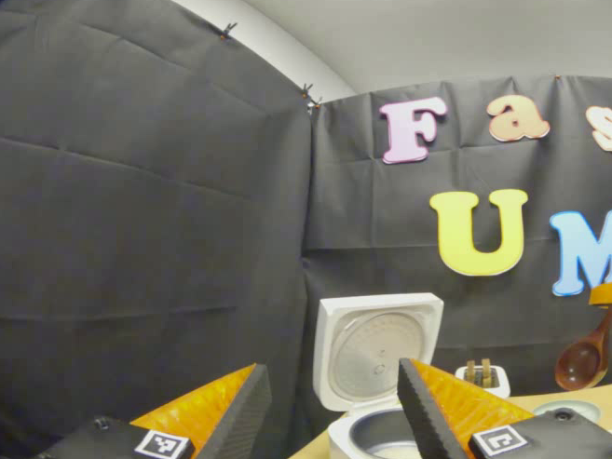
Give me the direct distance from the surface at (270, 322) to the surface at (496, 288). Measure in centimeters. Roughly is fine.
80

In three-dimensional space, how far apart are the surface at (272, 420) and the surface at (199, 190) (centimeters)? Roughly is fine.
97

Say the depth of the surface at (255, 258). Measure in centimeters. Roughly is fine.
102

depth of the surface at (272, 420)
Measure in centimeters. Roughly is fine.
91

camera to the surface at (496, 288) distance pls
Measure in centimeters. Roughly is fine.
80

